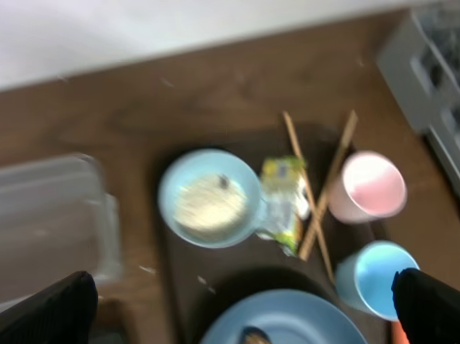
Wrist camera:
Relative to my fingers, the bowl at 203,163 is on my left.
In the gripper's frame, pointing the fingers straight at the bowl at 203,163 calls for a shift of 2.1 inches left and 3.6 inches down.
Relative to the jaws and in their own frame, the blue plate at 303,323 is 2.7 inches right, 9.9 inches down and 7.4 inches forward.
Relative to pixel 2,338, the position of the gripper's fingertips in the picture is higher.
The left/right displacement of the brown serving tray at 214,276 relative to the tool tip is 1.5 inches left.
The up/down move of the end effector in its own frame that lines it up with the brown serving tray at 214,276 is 8.4 inches down.
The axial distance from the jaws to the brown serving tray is 8.8 inches.
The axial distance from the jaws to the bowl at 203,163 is 11.7 inches.
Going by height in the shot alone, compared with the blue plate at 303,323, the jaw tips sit higher.
